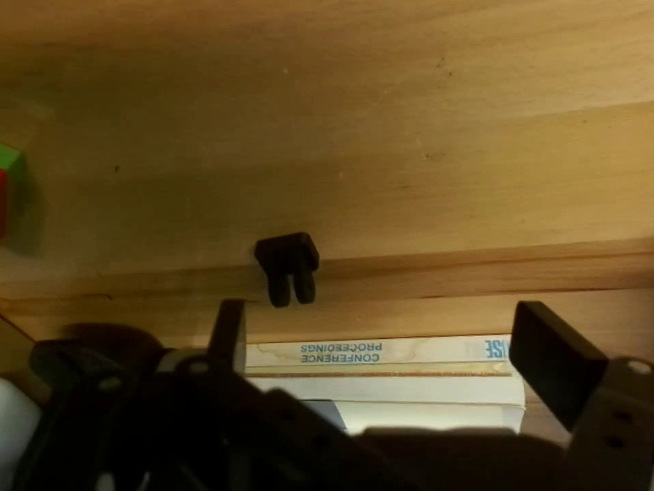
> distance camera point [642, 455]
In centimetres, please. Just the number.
8.6
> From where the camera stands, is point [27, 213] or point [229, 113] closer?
point [229, 113]
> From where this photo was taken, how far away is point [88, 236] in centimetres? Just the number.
35.6
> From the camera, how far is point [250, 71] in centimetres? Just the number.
25.7
